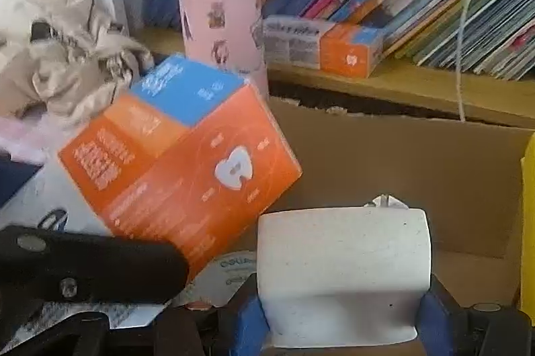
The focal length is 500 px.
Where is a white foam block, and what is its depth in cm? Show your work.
Pixel: (343, 275)
Endpoints: (257, 280), (430, 274)
Size in pixels = sqrt((430 - 257)**2 + (280 - 274)**2) = 173 px
Real size ~ 4.6 cm
Depth = focal length * real size / size in pixels = 500 * 4.6 / 173 = 13.3 cm
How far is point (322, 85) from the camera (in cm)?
56.3
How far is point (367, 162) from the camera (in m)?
0.36
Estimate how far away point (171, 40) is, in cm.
65.5
